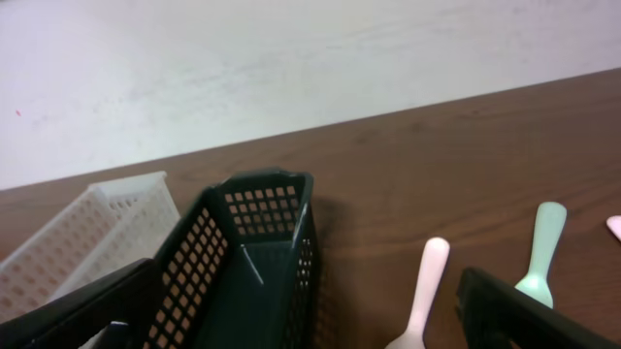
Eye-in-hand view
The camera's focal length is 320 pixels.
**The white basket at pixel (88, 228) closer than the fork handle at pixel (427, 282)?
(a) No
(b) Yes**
a

